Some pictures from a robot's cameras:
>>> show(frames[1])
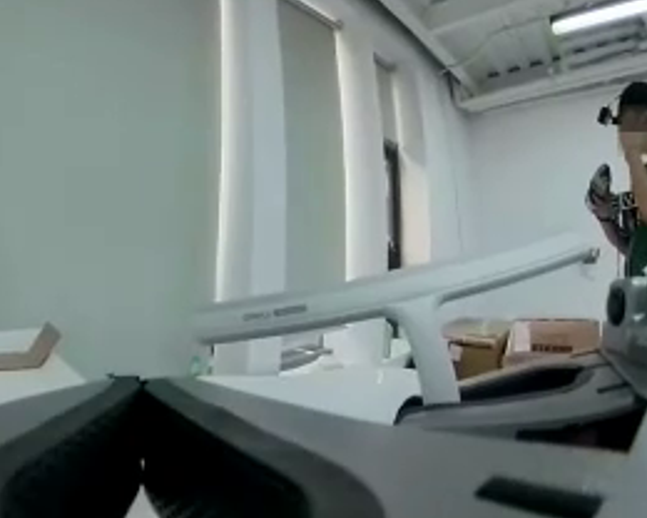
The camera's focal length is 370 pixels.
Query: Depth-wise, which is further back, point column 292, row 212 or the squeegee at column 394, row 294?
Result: Point column 292, row 212.
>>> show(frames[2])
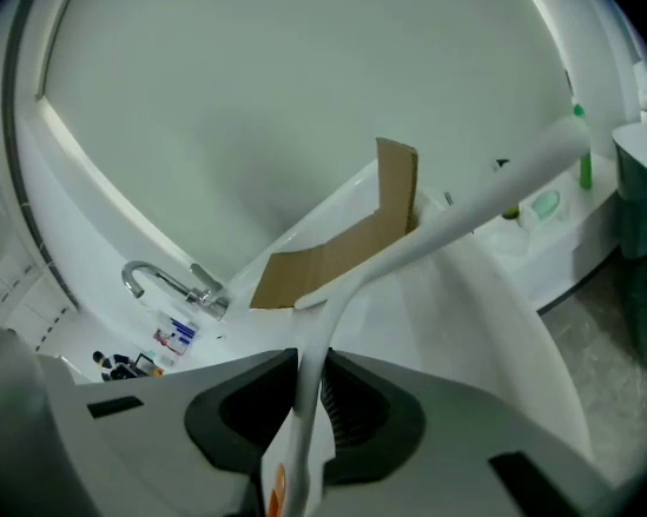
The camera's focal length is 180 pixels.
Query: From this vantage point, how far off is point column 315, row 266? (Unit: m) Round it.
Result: Approximately 0.3 metres.
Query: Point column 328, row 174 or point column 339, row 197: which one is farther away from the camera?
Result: Point column 328, row 174.
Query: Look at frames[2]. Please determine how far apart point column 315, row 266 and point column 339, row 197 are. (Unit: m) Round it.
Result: Approximately 0.1 metres.
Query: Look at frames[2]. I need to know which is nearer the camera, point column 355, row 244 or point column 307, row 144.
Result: Point column 355, row 244.
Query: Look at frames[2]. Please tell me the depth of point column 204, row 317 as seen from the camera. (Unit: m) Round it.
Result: Approximately 0.6 metres.
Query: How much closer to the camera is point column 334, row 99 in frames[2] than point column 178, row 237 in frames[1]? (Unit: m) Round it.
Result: 1.1 metres.
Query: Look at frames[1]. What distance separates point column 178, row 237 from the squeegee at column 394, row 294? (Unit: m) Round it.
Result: Approximately 1.4 metres.
